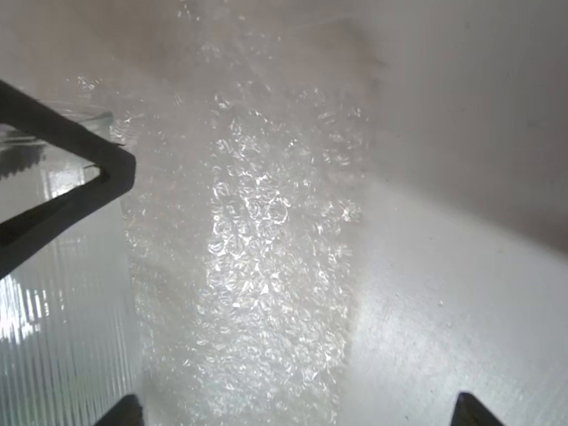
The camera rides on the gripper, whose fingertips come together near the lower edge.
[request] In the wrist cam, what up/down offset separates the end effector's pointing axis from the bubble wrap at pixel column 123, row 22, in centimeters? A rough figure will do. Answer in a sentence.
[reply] Viewed through the wrist-mounted camera, the bubble wrap at pixel column 123, row 22 is displaced vertically from the gripper's boresight by 8 cm up.
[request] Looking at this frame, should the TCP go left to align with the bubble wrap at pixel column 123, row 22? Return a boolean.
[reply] true
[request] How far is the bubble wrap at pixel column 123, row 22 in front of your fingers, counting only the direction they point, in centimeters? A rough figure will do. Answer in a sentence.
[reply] The approach depth from the fingertips to the bubble wrap at pixel column 123, row 22 is about 17 cm.
